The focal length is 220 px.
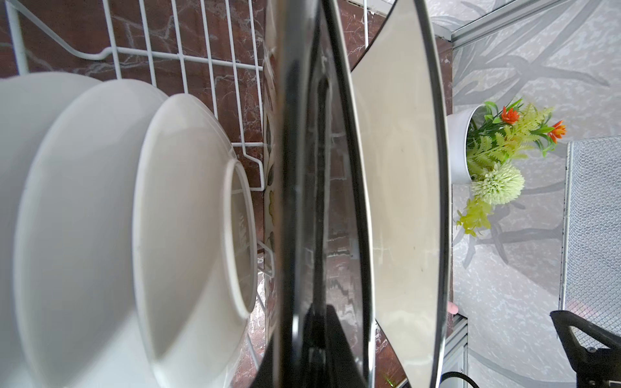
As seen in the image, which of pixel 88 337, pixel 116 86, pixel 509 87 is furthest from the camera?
pixel 509 87

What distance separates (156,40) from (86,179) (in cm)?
21.5

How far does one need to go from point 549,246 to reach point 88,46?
0.818 meters

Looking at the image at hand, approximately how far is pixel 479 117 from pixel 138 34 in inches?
18.27

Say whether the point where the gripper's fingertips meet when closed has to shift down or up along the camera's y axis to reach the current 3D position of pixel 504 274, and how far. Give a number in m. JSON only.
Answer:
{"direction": "down", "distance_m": 0.145}

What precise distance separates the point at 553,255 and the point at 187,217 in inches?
28.04

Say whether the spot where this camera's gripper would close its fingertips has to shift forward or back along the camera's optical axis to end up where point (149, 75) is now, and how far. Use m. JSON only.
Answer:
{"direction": "forward", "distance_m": 0.124}

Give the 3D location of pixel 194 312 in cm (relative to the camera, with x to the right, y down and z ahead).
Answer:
(-5.1, 5.0, 9.7)

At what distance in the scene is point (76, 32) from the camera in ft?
0.624

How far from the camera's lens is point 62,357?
0.222ft

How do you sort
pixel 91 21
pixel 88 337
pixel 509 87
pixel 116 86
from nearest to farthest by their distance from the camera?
pixel 88 337
pixel 116 86
pixel 91 21
pixel 509 87

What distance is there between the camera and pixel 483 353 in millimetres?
626

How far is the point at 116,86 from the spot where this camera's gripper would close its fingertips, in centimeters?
13.7

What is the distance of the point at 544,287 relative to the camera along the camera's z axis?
497 mm

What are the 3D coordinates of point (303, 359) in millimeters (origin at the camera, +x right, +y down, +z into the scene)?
(-2, 49, 68)

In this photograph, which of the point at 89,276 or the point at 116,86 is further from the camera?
the point at 116,86

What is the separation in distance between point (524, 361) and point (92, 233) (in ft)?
2.839

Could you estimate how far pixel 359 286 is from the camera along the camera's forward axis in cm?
8.5

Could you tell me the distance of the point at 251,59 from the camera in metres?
0.271

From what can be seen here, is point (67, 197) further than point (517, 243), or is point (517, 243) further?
point (517, 243)

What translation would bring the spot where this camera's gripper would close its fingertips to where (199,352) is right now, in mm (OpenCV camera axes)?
(-50, 18, 7)

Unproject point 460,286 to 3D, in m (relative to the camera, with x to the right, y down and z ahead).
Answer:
(0.452, 0.263, 0.653)

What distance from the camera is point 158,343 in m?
0.082

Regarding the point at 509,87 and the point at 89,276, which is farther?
the point at 509,87

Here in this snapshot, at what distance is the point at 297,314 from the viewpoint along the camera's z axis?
0.065 m

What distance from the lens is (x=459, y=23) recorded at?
1.688 feet

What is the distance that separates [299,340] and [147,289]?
0.191 ft
